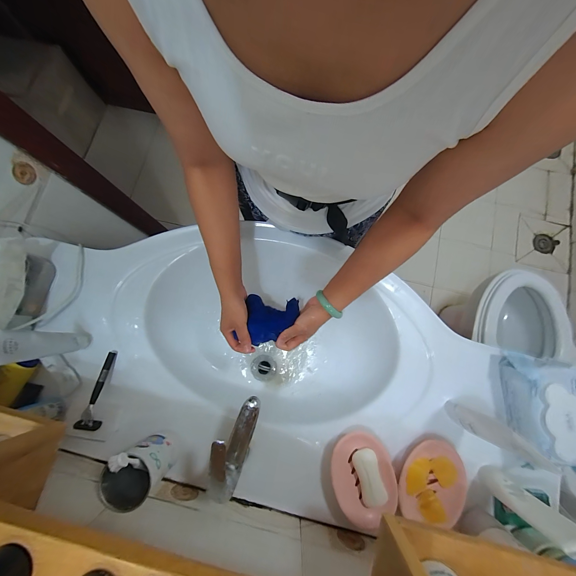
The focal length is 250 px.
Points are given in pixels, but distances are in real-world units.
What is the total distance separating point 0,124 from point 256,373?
749 millimetres

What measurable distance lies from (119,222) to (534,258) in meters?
2.17

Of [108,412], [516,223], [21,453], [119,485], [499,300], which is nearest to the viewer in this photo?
[21,453]

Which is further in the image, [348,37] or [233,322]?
[233,322]

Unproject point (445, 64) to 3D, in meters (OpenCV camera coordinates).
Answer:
(0.098, -0.138, 0.155)

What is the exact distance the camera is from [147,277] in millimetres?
572

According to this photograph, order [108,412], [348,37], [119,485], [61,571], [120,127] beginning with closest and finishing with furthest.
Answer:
[348,37] < [61,571] < [119,485] < [108,412] < [120,127]

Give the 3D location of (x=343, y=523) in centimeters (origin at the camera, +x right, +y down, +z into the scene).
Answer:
(10.1, 42.7, 46.1)

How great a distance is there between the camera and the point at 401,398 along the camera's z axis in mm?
512

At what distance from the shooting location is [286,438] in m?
0.58

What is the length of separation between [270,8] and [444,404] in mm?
626

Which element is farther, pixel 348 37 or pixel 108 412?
pixel 108 412

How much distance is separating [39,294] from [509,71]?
2.550 ft

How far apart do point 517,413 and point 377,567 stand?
0.38 m

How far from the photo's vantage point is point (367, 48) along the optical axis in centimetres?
16.3

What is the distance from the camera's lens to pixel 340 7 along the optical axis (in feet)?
0.50

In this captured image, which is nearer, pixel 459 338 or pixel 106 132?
pixel 459 338

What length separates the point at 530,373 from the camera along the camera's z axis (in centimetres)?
46.4

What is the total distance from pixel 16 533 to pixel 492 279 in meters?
1.38

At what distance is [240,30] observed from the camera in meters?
0.18

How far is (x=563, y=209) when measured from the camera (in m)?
1.55

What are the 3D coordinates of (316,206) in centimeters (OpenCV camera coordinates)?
(4.8, -13.8, 43.1)

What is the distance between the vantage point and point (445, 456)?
0.46 meters
